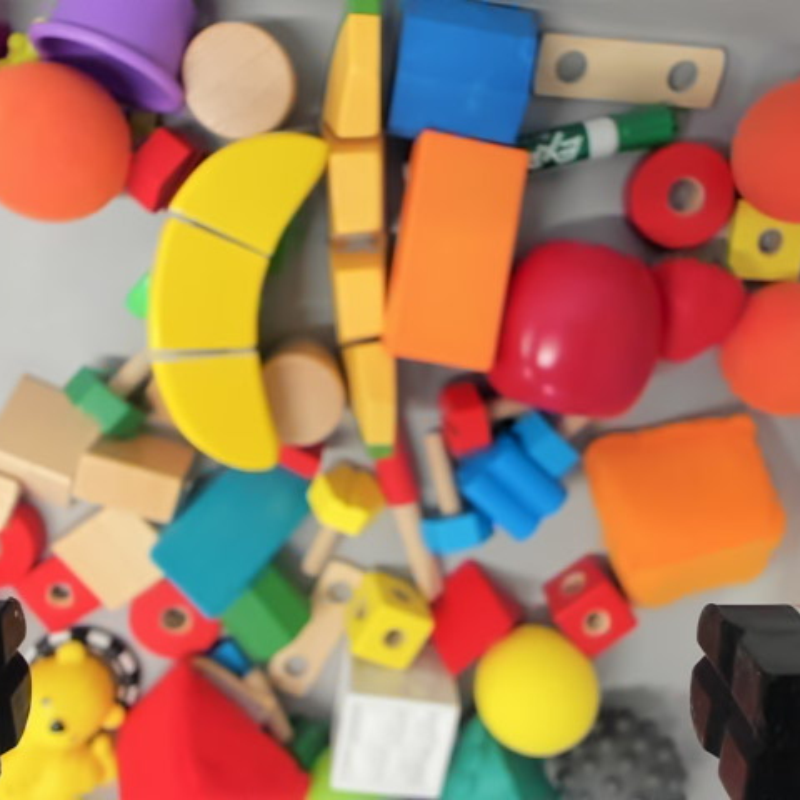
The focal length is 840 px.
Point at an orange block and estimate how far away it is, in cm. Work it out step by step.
Pixel: (465, 182)
Opposite edges: (436, 362), (473, 140)
Size in pixels = √((473 - 436)² + (362 - 140)²) = 225 px
True size ≈ 9.0 cm
Distance from the camera = focal length · true size / size in pixels = 840 · 9.0 / 225 = 33.6 cm
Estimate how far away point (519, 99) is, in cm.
33.3
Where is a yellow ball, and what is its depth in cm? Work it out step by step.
Pixel: (537, 684)
Opposite edges: (491, 648), (582, 739)
Size in pixels = √((582 - 491)² + (739 - 648)²) = 129 px
True size ≈ 6.3 cm
Distance from the camera = focal length · true size / size in pixels = 840 · 6.3 / 129 = 41.0 cm
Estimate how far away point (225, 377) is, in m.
0.340
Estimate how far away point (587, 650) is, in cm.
43.5
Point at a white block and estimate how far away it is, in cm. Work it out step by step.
Pixel: (395, 717)
Opposite edges: (336, 716), (457, 725)
Size in pixels = √((457 - 336)² + (725 - 716)²) = 121 px
True size ≈ 6.0 cm
Distance from the camera = focal length · true size / size in pixels = 840 · 6.0 / 121 = 41.7 cm
